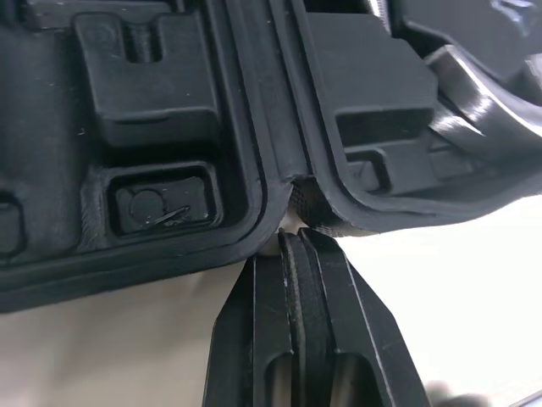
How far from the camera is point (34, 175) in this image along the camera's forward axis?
0.229ft

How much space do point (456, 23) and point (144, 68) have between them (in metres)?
0.103

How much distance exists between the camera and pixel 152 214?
81mm

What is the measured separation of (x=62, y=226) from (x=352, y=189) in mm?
64

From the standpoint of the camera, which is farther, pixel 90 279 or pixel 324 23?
pixel 324 23

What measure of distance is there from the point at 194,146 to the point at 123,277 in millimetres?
35

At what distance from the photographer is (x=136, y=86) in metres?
0.077

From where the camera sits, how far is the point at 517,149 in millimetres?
110

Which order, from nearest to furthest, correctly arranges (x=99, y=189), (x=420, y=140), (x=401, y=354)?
(x=401, y=354) < (x=99, y=189) < (x=420, y=140)

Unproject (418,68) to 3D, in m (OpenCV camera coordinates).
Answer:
(0.046, -0.042, 0.103)

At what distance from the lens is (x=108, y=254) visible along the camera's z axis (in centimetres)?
6.6

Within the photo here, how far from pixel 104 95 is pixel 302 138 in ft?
0.152

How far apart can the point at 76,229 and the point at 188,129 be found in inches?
1.30

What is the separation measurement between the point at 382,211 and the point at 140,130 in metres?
0.060

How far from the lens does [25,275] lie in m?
0.062

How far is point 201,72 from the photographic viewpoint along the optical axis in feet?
0.261

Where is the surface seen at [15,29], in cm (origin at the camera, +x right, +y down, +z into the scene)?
(-5.9, -4.0, 7.7)

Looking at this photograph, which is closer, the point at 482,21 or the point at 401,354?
the point at 401,354

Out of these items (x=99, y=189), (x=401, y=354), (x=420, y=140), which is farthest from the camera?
(x=420, y=140)

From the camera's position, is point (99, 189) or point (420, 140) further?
point (420, 140)

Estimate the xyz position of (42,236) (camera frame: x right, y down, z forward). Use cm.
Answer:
(-4.6, 0.7, 6.7)

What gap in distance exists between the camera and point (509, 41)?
11.6 cm

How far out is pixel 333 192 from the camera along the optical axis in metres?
0.077
